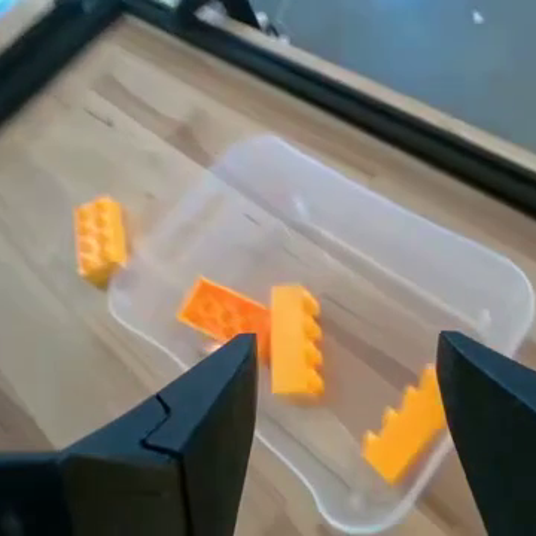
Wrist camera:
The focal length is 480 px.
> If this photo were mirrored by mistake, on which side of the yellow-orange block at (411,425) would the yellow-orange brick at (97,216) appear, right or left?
right
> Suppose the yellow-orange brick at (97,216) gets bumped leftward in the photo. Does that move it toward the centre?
no
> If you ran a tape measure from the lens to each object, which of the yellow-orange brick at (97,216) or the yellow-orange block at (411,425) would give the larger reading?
the yellow-orange brick
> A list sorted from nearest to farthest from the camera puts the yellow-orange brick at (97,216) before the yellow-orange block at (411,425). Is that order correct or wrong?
wrong
